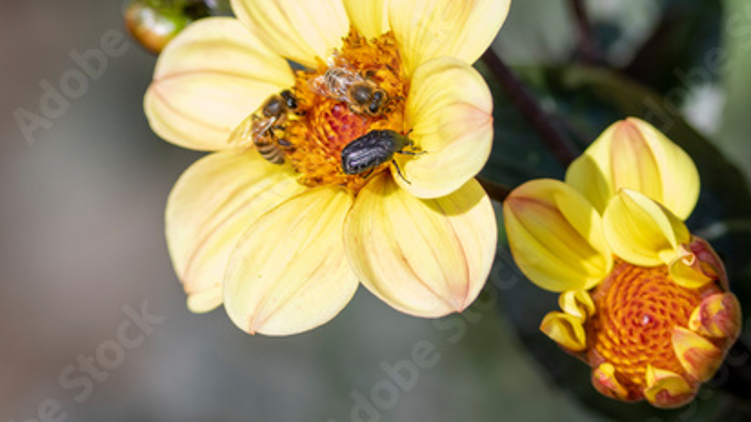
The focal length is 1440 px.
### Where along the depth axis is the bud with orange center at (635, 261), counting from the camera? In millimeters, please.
229

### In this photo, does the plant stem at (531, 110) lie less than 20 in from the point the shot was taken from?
yes

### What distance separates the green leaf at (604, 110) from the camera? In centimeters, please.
27.8

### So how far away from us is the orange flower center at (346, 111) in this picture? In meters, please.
0.254

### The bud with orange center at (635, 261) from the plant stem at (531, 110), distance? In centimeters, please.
3.2

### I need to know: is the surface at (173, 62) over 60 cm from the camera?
no

